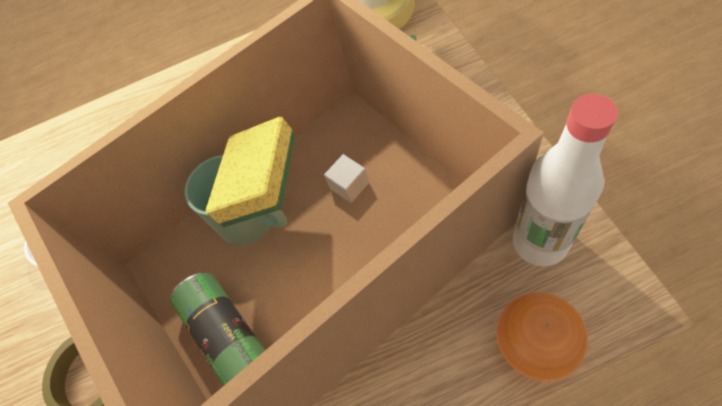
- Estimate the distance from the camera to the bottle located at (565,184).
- approx. 0.392 m
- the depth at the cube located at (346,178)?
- approx. 0.574 m
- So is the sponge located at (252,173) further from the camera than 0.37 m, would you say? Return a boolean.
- true
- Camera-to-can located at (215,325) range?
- approx. 0.498 m
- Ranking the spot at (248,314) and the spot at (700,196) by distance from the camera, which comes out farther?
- the spot at (700,196)
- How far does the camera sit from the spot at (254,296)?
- approx. 0.563 m
